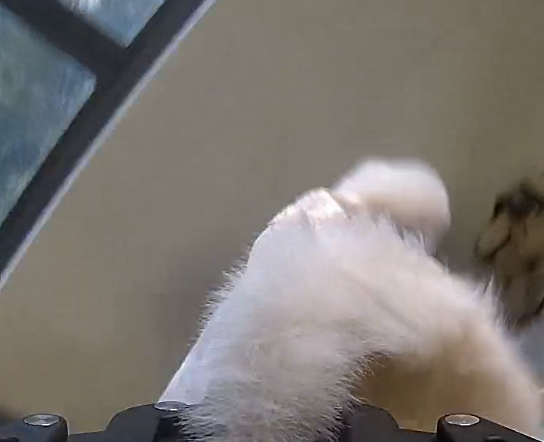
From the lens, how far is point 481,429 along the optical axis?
84mm

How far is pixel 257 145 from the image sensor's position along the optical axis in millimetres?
1361

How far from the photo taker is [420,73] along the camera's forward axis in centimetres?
138.1

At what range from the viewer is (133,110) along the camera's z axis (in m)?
1.284

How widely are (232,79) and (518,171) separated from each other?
0.800 meters

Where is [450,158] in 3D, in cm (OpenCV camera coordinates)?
(45.2, -16.0, 146.1)

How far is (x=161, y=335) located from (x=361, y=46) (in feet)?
2.799

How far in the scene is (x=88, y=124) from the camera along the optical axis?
137.6 cm

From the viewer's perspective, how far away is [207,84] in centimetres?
129.8

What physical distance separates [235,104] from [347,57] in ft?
0.921

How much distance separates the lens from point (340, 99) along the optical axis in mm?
1365

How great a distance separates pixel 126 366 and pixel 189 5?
0.901m

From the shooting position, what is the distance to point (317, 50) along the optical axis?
1.320 m

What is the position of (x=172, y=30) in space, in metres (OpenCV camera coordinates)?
(-0.224, -0.436, 1.301)

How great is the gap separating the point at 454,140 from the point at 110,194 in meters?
0.847

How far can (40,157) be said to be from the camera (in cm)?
143.6

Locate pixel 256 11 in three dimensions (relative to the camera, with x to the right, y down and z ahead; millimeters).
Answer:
(-31, -465, 1269)

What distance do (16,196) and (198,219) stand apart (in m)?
0.502
